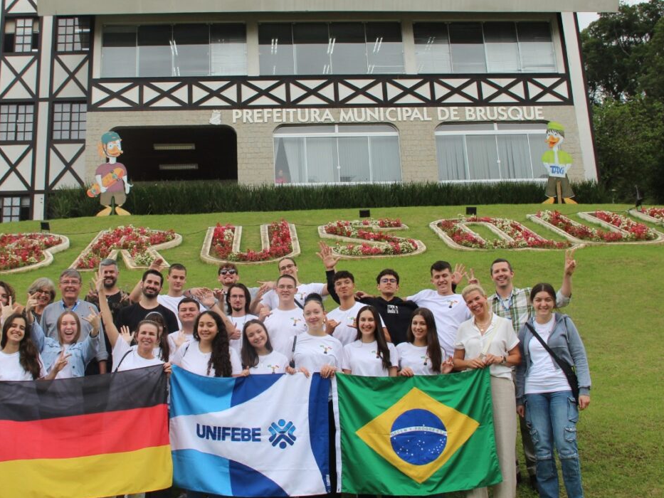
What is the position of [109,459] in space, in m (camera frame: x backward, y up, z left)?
(-6.09, -1.87, 1.98)

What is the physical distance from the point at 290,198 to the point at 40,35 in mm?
14089

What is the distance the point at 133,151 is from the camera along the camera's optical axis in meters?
30.4

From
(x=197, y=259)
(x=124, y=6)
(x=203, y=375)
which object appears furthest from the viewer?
(x=124, y=6)

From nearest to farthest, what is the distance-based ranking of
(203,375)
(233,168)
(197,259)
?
(203,375) → (197,259) → (233,168)

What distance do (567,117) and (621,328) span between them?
18128 millimetres

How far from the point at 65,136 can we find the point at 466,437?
26.2 m

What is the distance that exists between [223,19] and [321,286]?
856 inches

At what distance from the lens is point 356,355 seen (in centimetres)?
679

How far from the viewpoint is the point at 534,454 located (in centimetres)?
705

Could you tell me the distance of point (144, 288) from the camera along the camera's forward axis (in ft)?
23.5

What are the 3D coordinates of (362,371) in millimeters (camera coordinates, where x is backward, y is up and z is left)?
(-6778, -1176, -286)

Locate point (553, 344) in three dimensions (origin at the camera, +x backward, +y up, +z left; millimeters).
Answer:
(-6671, -880, -2024)

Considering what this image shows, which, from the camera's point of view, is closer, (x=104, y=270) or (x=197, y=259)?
(x=104, y=270)

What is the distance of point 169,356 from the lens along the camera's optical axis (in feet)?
21.8

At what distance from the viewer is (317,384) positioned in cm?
665

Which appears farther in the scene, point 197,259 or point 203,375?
point 197,259

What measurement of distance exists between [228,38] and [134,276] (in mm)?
15762

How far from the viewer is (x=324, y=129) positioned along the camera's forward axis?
27476 mm

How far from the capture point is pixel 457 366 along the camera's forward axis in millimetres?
6825

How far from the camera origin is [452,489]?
6496mm

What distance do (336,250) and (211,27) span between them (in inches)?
588

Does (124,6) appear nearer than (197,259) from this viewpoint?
No
